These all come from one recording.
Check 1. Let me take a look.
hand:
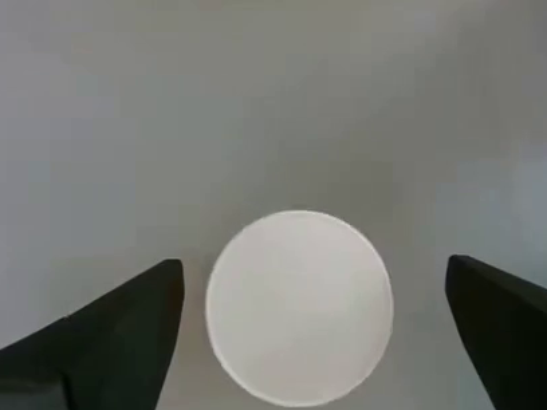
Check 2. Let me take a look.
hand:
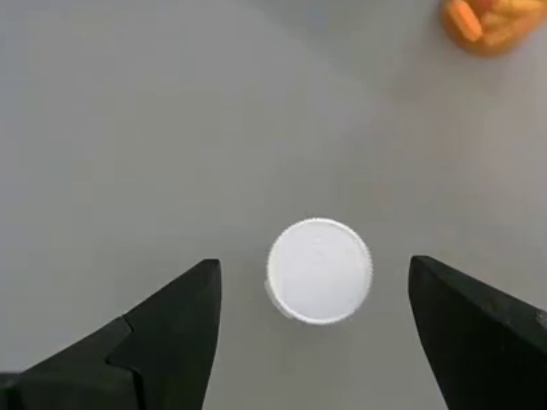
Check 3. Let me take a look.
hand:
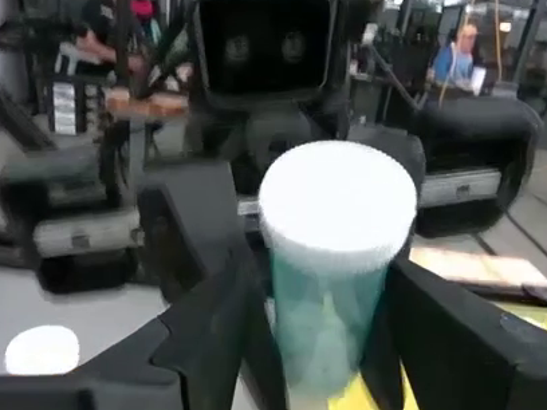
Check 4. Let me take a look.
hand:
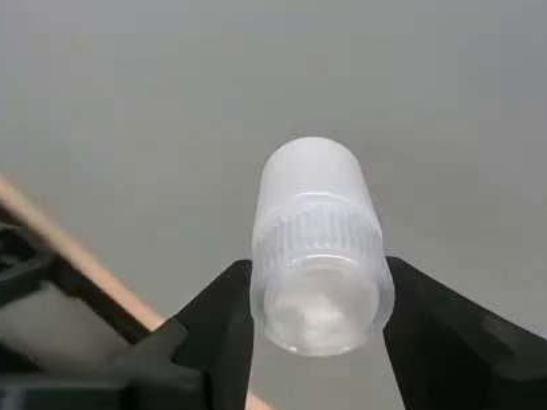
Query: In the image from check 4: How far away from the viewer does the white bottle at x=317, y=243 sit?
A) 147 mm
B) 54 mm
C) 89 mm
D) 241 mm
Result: C
